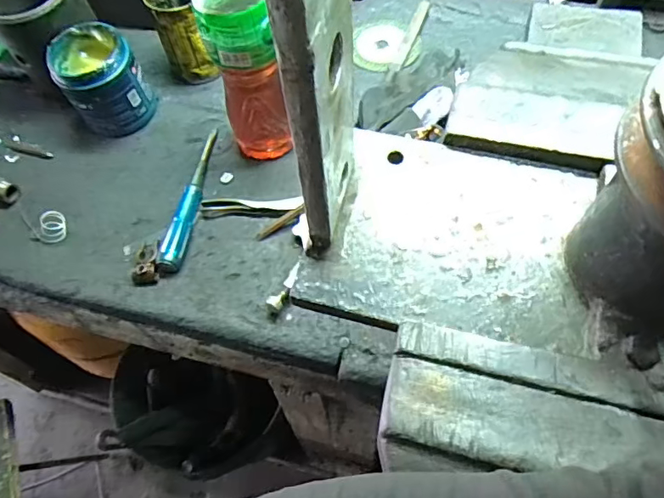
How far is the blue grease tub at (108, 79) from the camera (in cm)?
63.7
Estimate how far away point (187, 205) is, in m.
0.586
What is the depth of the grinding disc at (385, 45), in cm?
70.8
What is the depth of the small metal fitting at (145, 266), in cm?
56.3
